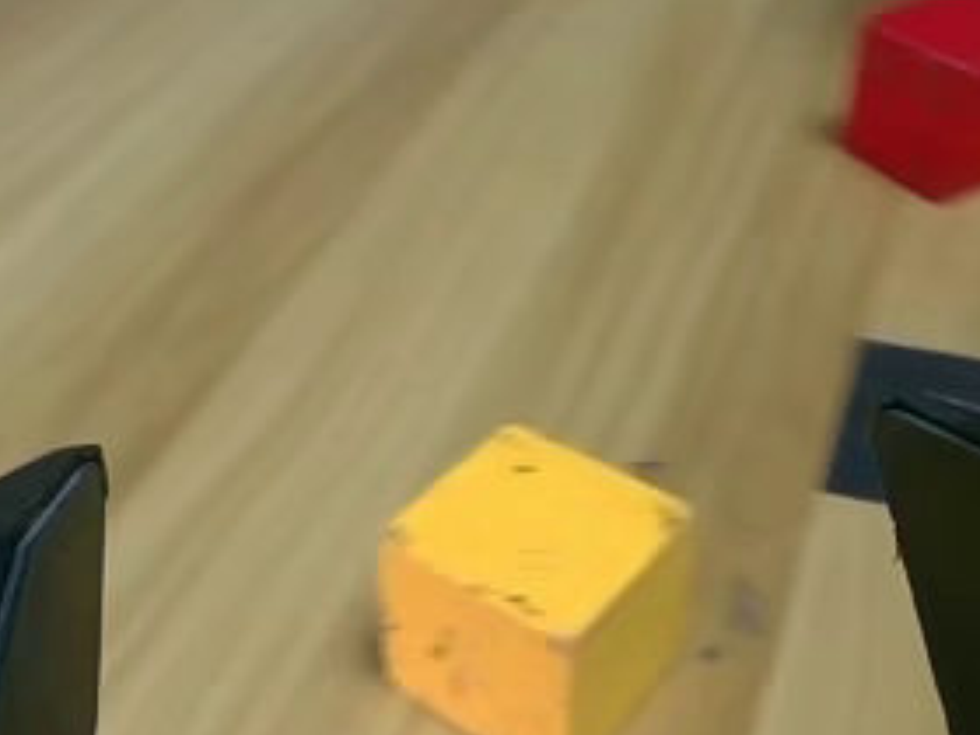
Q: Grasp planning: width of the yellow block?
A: 5.6 cm
